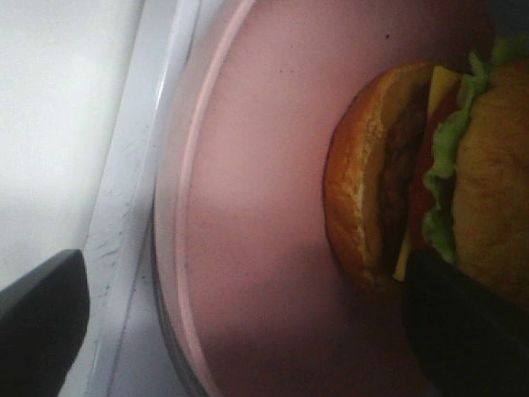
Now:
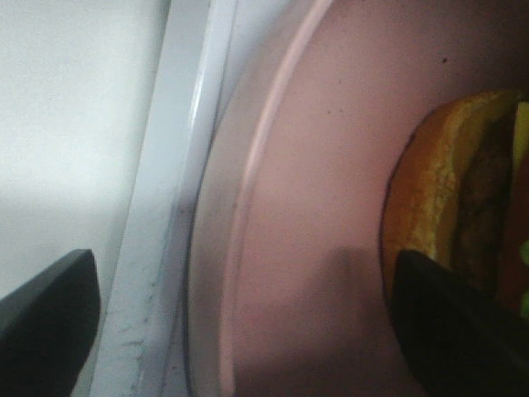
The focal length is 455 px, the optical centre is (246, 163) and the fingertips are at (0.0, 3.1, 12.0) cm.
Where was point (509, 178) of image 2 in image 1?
[424, 127]
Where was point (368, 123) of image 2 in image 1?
[317, 85]
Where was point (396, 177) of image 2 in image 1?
[338, 130]
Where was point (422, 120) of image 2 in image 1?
[364, 86]
